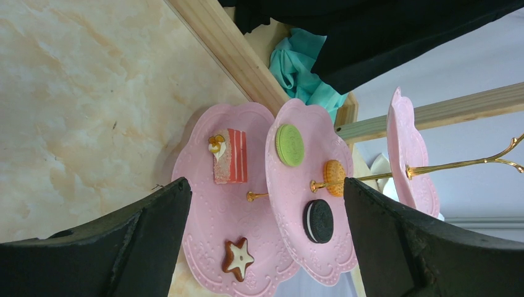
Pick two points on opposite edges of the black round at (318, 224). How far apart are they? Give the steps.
True span ~ 4.5 cm
Edge pixels: (318, 199), (318, 243)
Span in the image = 243 - 199 = 44 px
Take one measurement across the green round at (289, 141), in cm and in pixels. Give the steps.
True span ~ 4.3 cm
Edge pixels: (289, 124), (289, 165)
Span in the image = 165 - 124 = 41 px
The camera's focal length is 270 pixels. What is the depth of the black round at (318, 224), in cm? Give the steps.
Depth = focal length * true span / span in the image = 270 * 4.5 / 44 = 27.6 cm
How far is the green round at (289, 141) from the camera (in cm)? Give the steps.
Depth = focal length * true span / span in the image = 270 * 4.3 / 41 = 28.3 cm
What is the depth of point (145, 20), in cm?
29.7
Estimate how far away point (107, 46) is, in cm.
26.0
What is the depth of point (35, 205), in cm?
19.7
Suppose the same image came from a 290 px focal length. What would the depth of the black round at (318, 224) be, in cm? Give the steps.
Depth = focal length * true span / span in the image = 290 * 4.5 / 44 = 29.7 cm
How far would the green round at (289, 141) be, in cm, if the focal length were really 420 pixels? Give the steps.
Depth = focal length * true span / span in the image = 420 * 4.3 / 41 = 44.0 cm
